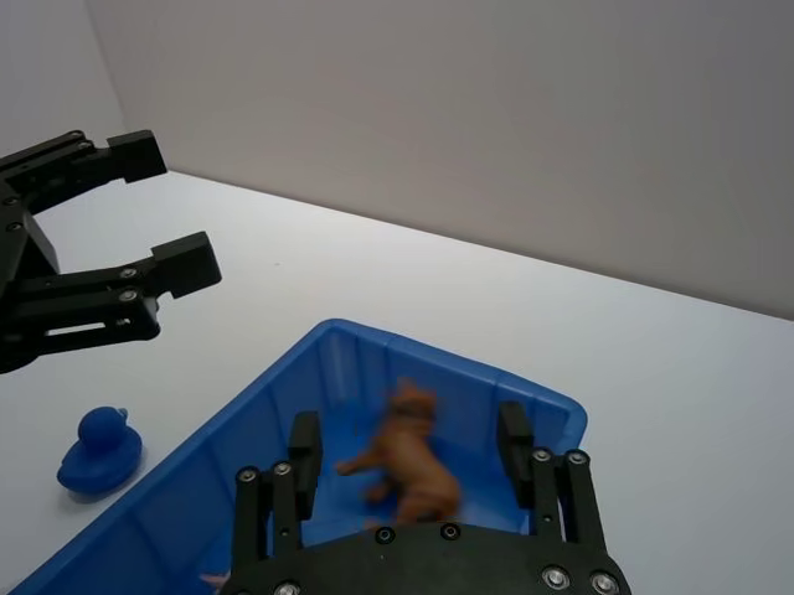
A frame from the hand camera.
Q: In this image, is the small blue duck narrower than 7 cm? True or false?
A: True
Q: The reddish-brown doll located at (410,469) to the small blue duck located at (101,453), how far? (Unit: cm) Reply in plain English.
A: Straight-line distance, the reddish-brown doll to the small blue duck: 20.0 cm.
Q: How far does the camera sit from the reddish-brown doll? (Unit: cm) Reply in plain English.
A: The reddish-brown doll lies at roughly 27.8 cm from the camera.
